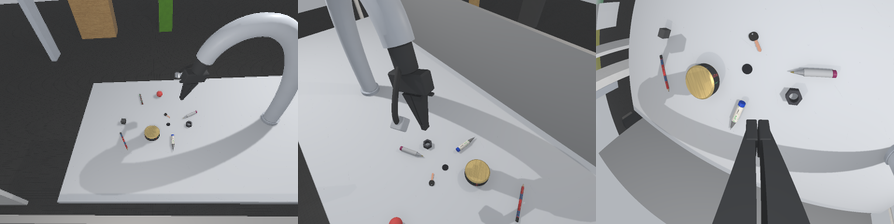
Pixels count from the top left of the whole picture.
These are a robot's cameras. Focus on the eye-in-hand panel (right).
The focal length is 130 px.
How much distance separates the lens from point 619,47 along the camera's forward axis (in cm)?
67.0

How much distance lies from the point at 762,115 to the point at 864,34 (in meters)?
0.310

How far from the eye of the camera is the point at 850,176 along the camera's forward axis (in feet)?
1.080

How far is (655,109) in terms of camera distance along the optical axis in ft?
1.482

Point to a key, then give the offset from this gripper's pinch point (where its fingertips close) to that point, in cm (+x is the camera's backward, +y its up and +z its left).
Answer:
[755, 39], offset (-13.8, 16.0, -1.1)

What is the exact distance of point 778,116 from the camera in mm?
308

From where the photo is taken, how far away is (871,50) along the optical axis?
0.535 feet

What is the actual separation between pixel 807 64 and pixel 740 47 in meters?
0.144

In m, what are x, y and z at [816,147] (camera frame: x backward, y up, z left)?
(-0.316, -0.097, -0.198)

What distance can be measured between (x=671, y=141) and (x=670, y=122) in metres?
0.224

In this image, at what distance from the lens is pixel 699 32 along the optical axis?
0.859 ft

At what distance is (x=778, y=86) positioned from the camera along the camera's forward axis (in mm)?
274

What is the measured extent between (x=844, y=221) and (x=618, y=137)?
4.801 ft

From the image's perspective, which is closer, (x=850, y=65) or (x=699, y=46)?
(x=850, y=65)

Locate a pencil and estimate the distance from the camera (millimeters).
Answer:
(664, 72), 341 millimeters

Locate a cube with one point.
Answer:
(664,33)

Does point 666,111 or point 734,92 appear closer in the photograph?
point 734,92

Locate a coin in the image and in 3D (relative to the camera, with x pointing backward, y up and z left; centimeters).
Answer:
[746, 68], at (-27.4, 9.3, -0.5)

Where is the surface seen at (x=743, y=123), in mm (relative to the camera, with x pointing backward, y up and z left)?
(-349, -30, 4)

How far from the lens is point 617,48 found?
651 mm

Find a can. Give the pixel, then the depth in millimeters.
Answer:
(702, 81), 283 millimeters

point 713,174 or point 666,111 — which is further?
point 713,174

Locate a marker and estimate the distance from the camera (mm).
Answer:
[816,72], 220 mm
